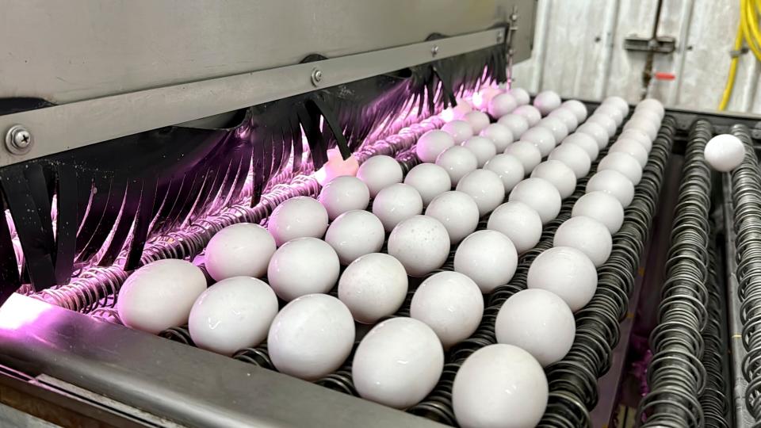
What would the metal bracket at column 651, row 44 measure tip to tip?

It comes to about 0.14 metres.

